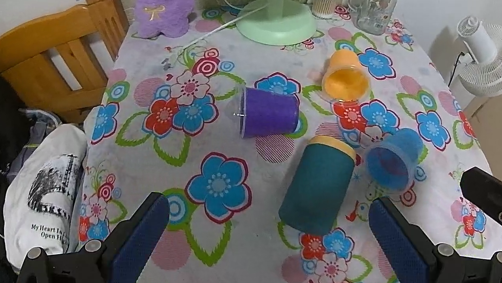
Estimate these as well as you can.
Prompt: Would it be incorrect to say the blue cup seen at x=393, y=164 sits farther from the lens than the cotton-swab jar? Format: JSON
Response: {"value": "yes"}

Prompt: Someone faces the lens and wants the purple cup seen at x=269, y=112. Starting from the blue cup seen at x=393, y=164, which way should they reach, their right or left? Format: JSON
Response: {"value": "right"}

Prompt: To make the purple cup seen at x=269, y=112 bump the orange cup seen at x=346, y=82 by a sideways shove, should the shove go rightward or leftward, as the camera sees it? Format: JSON
Response: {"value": "rightward"}

Prompt: Pulled directly away from the camera, would the purple cup seen at x=269, y=112 lead the way ahead of the cotton-swab jar? Format: JSON
Response: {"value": "no"}

